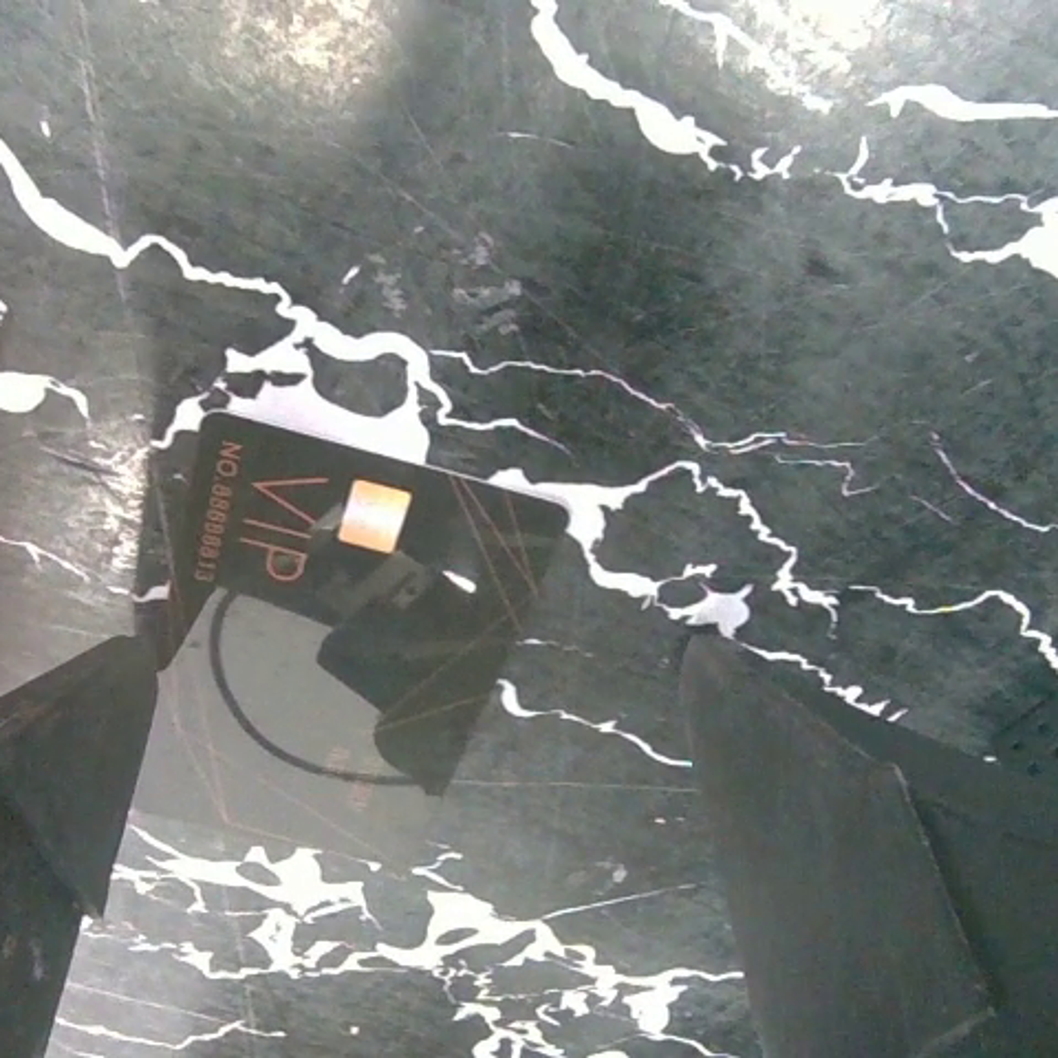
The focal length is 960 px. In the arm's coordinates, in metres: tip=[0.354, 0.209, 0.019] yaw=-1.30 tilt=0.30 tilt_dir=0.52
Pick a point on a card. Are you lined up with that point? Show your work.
Card: at (360, 560)
Where the gripper would land: (418, 646)
Gap right in the picture ≈ -0.009 m
Gap up in the picture ≈ 0.016 m
Picture right, in the arm's axes = (cos(yaw), sin(yaw)) = (cos(-1.30), sin(-1.30)) = (0.267, -0.964)
Picture up, in the arm's axes = (-sin(yaw), cos(yaw)) = (0.964, 0.267)
Move = gap right × picture right + gap up × picture up = -0.009 × (0.267, -0.964) + 0.016 × (0.964, 0.267) = (0.013, 0.013) m
Target = tip + move = (0.354, 0.209) + (0.013, 0.013) = (0.367, 0.222) m
Distance to move = √(0.013² + 0.013²) = 0.018 m
Lined up (within 0.02 m)? 0.018 < 0.02, so yes
